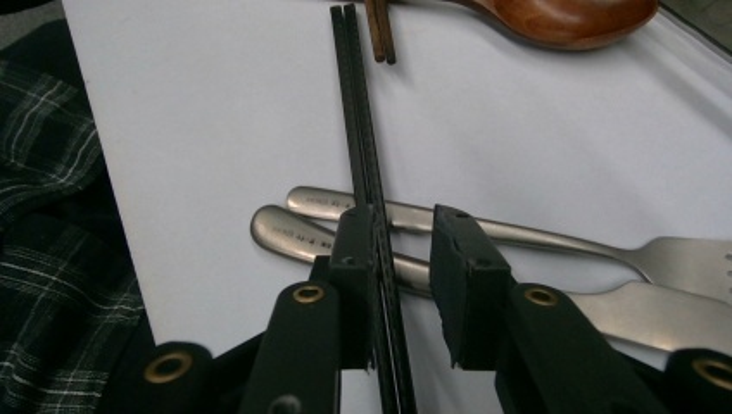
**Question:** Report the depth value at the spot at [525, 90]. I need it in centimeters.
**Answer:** ~16.2 centimeters

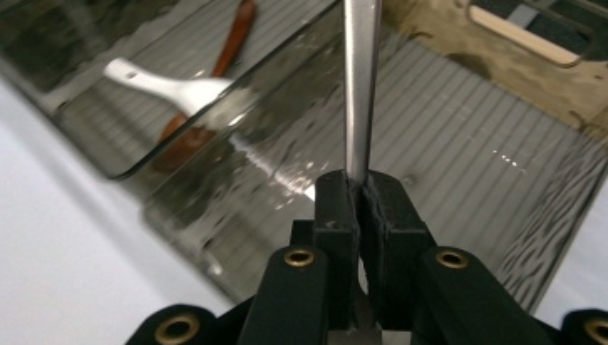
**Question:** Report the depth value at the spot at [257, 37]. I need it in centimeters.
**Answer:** ~31.4 centimeters

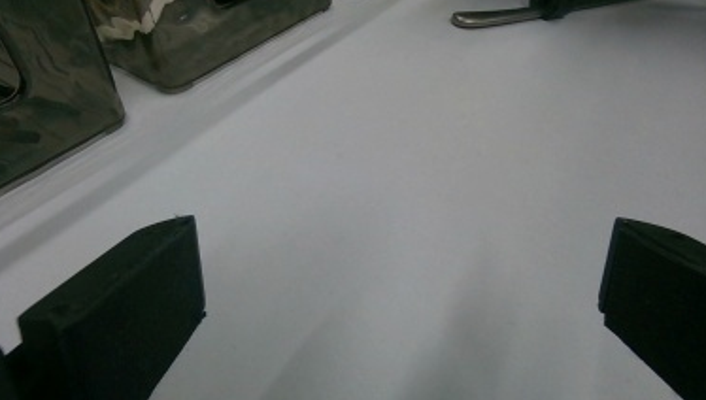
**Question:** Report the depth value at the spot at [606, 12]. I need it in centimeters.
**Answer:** ~34.4 centimeters

